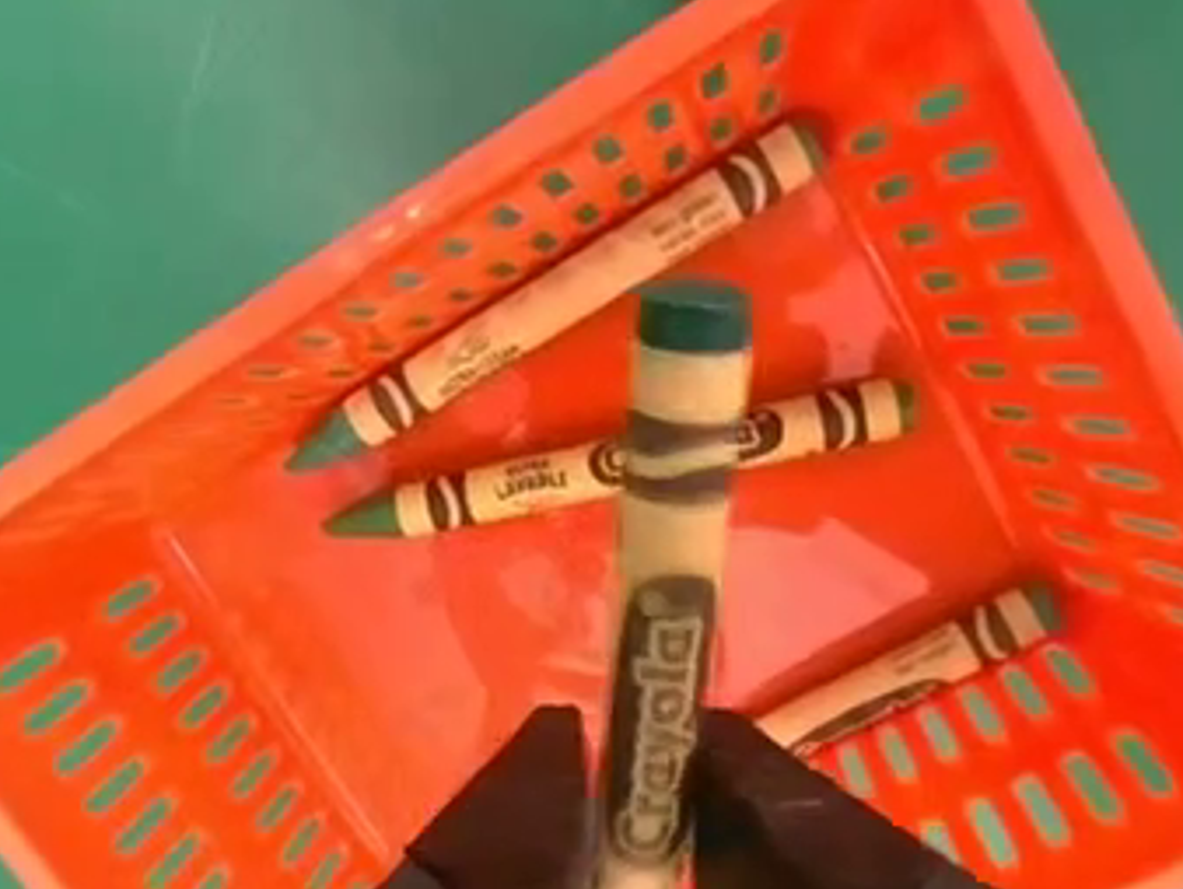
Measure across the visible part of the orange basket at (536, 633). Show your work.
True size ≈ 15.1 cm
Endpoints: (18, 878), (1177, 332)
Size in pixels = √((1177 - 18)² + (878 - 332)²) = 1281 px
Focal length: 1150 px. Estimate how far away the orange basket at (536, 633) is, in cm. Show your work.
Distance = focal length × true size / size in pixels = 1150 × 15.1 / 1281 = 13.6 cm
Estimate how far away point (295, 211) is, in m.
0.175
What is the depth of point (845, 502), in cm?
17.7
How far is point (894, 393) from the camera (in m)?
0.167
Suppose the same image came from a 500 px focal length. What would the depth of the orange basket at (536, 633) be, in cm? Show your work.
Distance = focal length × true size / size in pixels = 500 × 15.1 / 1281 = 5.9 cm
